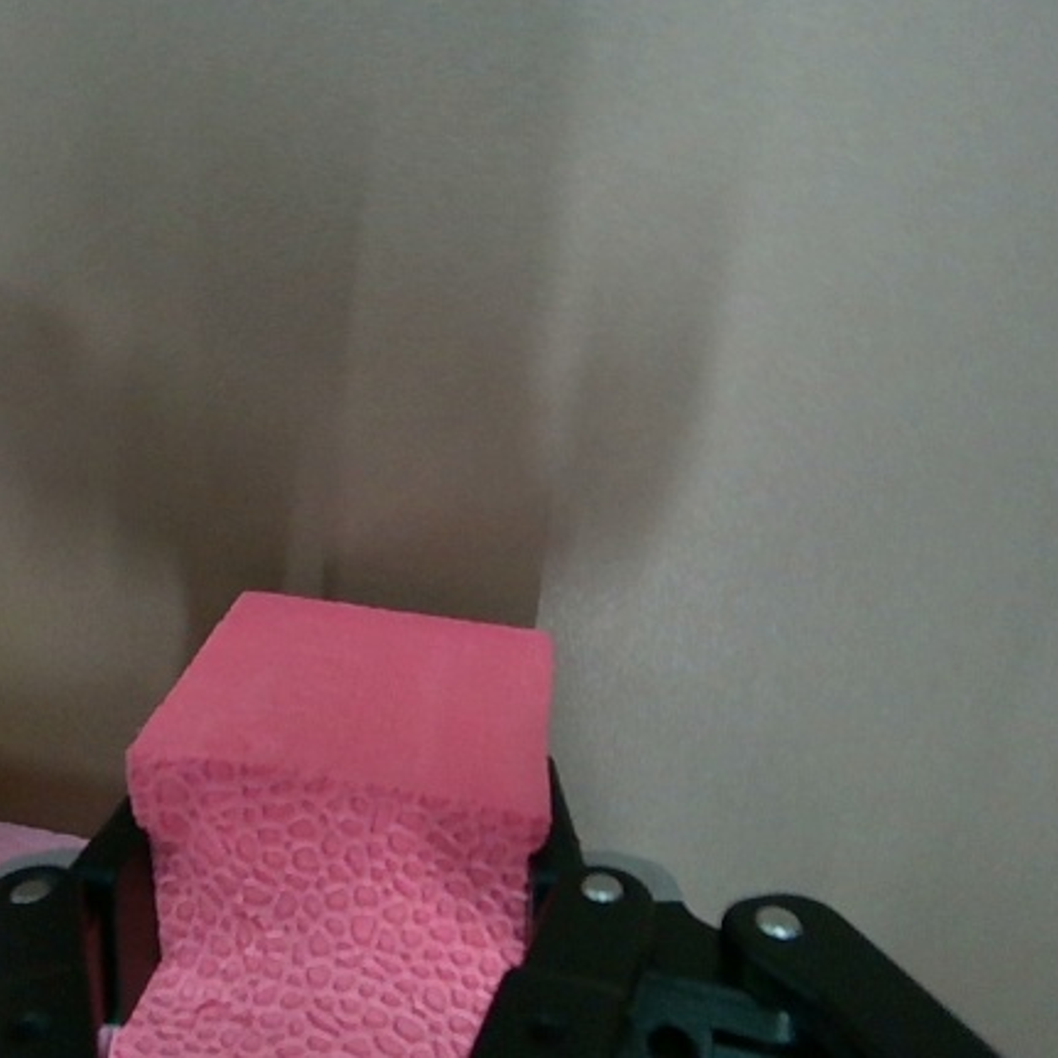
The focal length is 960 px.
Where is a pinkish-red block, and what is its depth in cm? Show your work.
Pixel: (339, 781)
Opposite edges: (142, 823), (539, 843)
Size in the image = √((539 − 142)² + (843 − 823)²) = 398 px
True size ≈ 5.4 cm
Distance from the camera = focal length × true size ÷ size in the image = 960 × 5.4 ÷ 398 = 13.0 cm
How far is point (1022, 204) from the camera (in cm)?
16.3
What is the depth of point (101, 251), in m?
0.18
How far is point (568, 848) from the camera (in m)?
0.13
